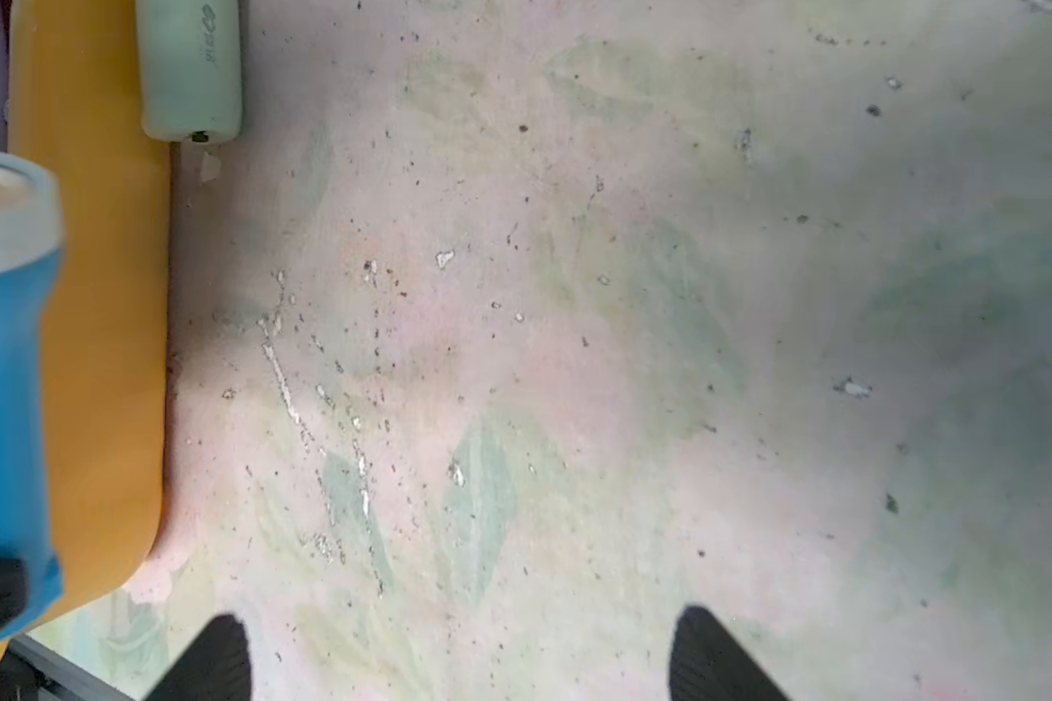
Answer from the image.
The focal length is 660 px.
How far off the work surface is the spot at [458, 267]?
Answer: Its height is 0.0 centimetres.
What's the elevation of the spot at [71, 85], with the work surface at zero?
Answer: It's 5.8 centimetres up.
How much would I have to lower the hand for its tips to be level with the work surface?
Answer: I'd estimate 9.2 centimetres.
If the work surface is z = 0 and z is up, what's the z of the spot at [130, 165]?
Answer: Its height is 3.4 centimetres.
